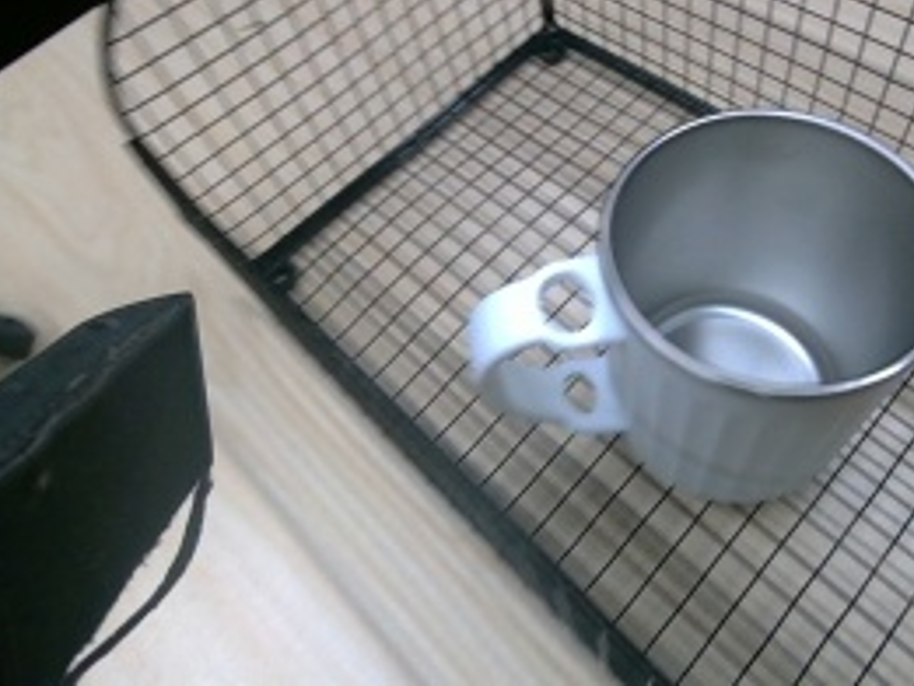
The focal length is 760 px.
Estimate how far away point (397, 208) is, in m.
0.356
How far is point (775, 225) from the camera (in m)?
0.259
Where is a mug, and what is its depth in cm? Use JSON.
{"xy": [768, 281], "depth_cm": 27.4}
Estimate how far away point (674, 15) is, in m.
0.396
